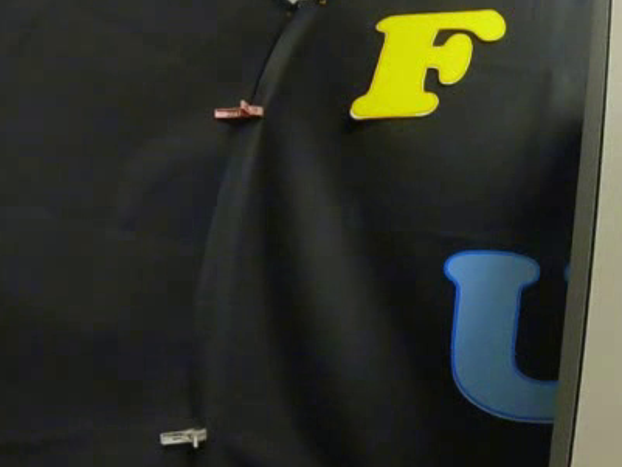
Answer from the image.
depth from camera for the spot at pixel (492,180)
Options: 156.0cm | 302.2cm | 41.6cm | 80.6cm
-> 80.6cm
Looking at this photo, is the spot at pixel (258,357) or the spot at pixel (568,397) farther from where the picture was taken?
Options: the spot at pixel (258,357) | the spot at pixel (568,397)
-> the spot at pixel (258,357)
Depth reading at the spot at pixel (303,131)?
Options: 56.8cm | 102.3cm
-> 102.3cm
How far is the spot at pixel (428,155) from me, looking through this camera?
Options: 33.8cm | 87.8cm | 54.5cm
-> 87.8cm
Distance of the spot at pixel (568,397) relative to the spot at pixel (250,306)?
Options: 73.1cm | 39.3cm
-> 73.1cm
